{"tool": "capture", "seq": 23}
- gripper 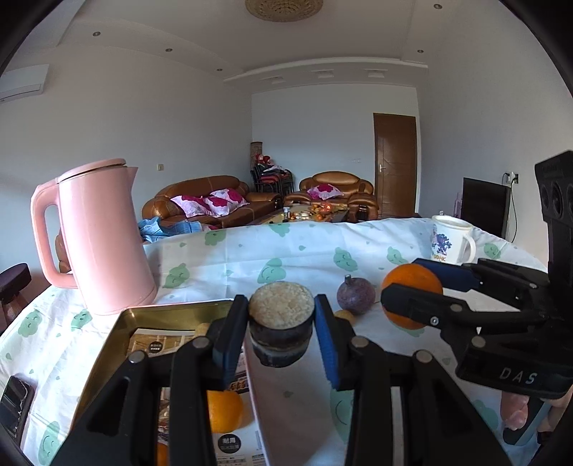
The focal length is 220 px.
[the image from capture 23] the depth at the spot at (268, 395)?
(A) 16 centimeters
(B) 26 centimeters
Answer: A
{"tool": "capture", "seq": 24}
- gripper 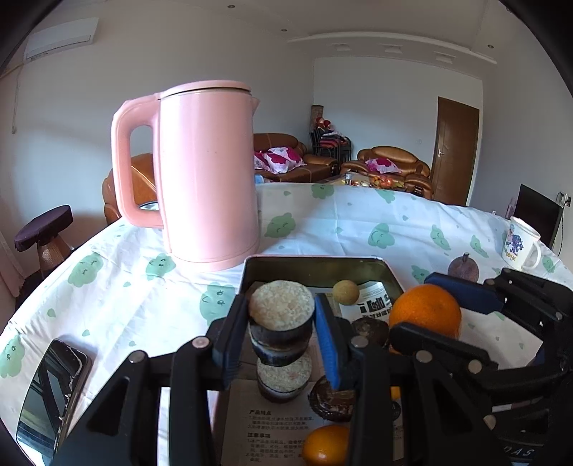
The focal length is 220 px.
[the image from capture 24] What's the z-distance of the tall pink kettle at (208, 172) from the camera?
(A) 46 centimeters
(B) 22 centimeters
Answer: B
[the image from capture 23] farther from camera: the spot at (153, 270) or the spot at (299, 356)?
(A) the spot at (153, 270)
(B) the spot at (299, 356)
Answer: A
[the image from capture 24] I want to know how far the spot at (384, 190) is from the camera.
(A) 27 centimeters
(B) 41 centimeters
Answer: B
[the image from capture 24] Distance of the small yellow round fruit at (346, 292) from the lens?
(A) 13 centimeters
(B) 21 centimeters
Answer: B
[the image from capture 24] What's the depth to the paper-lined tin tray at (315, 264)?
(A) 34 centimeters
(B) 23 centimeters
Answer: B
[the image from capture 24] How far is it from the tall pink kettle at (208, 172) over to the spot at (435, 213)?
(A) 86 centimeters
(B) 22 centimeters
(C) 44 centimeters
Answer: C
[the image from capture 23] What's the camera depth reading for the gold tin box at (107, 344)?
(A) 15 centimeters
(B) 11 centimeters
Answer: A
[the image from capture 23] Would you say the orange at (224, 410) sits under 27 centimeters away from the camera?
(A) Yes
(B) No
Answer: A
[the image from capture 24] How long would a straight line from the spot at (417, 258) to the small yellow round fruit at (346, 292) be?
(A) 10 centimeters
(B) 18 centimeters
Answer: B
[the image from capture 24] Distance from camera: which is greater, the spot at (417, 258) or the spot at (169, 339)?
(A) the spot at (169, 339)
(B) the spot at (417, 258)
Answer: B
